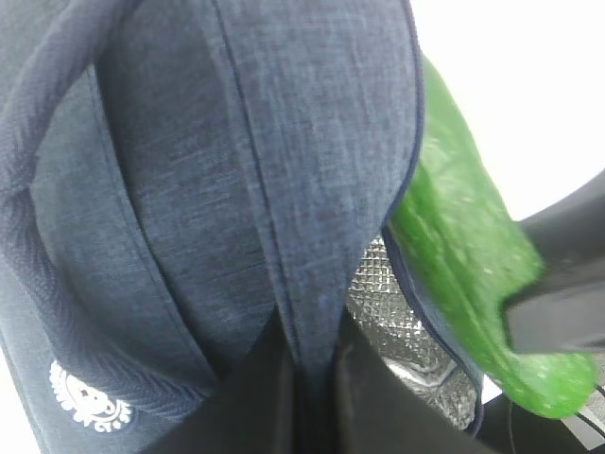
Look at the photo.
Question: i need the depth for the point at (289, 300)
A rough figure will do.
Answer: 9cm

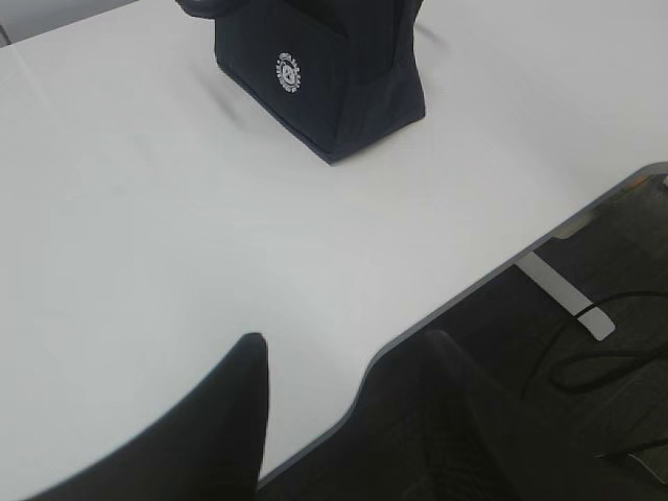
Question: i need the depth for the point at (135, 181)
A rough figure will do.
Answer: 47cm

